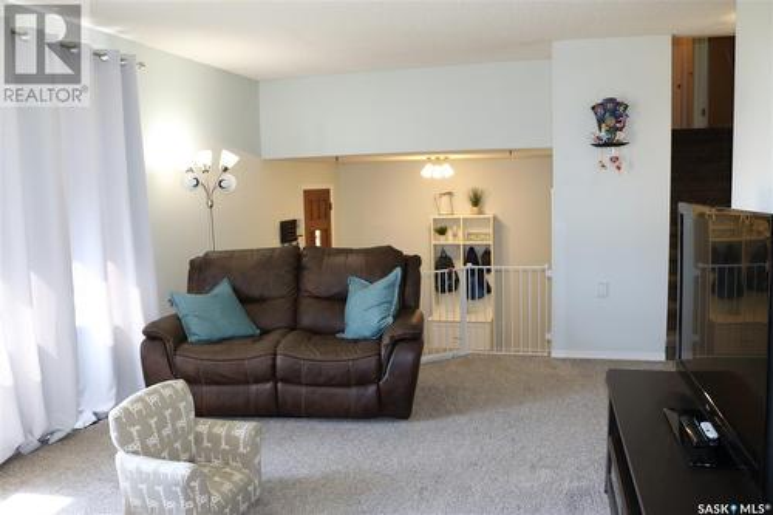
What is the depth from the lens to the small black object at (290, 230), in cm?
725.4
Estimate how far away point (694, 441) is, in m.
2.26
